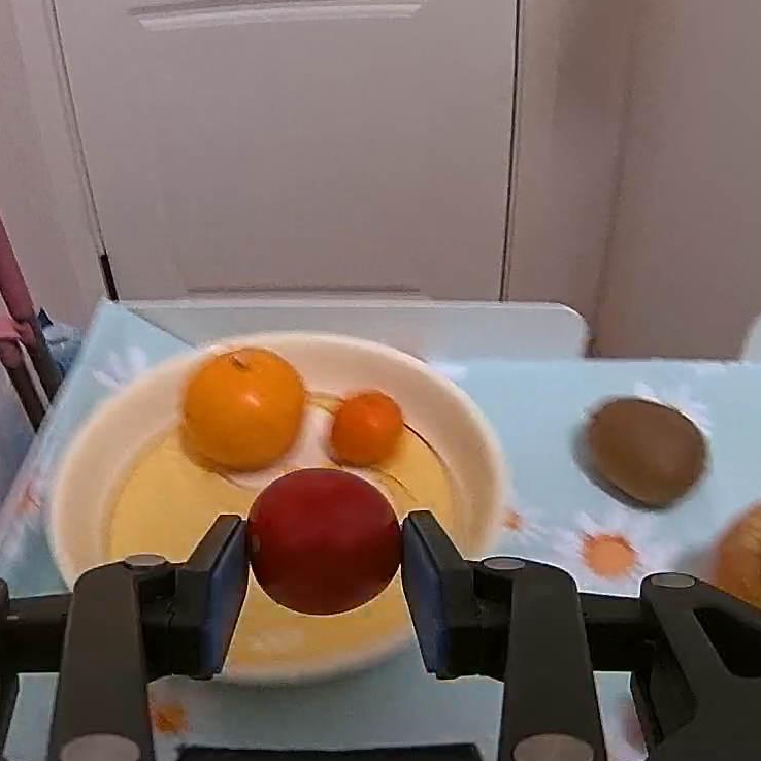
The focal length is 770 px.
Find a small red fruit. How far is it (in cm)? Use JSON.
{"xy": [328, 542], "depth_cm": 14.2}
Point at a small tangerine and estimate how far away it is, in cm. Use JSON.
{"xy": [366, 429], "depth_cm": 35.5}
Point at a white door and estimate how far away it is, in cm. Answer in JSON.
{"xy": [287, 5], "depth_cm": 112.5}
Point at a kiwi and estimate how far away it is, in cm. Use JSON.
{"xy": [648, 452], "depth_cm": 33.7}
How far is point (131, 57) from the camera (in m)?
1.189
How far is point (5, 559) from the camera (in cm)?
29.7
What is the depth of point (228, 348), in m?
0.370
